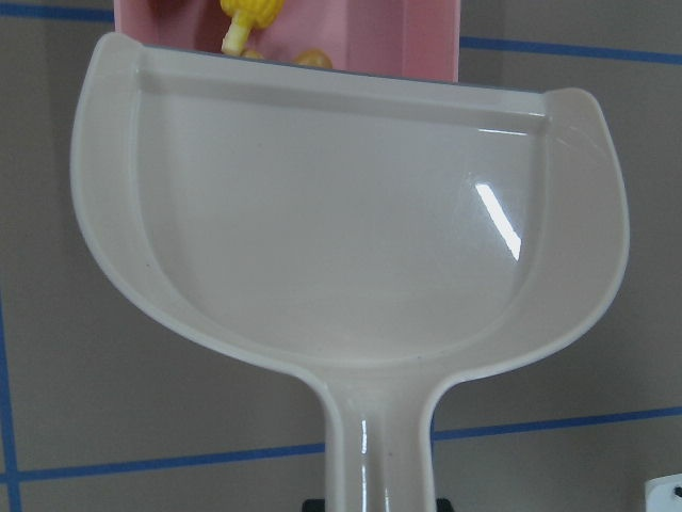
Query: Going by depth from the camera, is the point at (x=102, y=246) the nearer one relative to the point at (x=220, y=202)? Return a boolean.
Result: true
Query: Give me the depth of the point at (x=474, y=223). Measure in inches. Digits only.
Result: 9.5
Query: Please report the distance between the lens and the point at (x=19, y=465). Measure in inches. Digits only.
Result: 17.9
Query: What's the distance from my viewpoint to the point at (x=319, y=203)? Measure in inches. Digits only.
Result: 9.0
Query: Find the distance between the point at (x=30, y=126) and the camera. Measure in inches. Digits only.
Result: 17.3
Query: camera to the point at (x=336, y=341) distance pls
Measure in inches. Digits only.
Result: 7.8
Query: What's the straight distance from the point at (x=220, y=202) over to the point at (x=30, y=126)? Measure in inches. Digits only.
Result: 12.8
Query: What is the direct line distance between the point at (x=19, y=465) and the point at (x=336, y=341)? Measure in inches. Digits only.
Result: 16.6
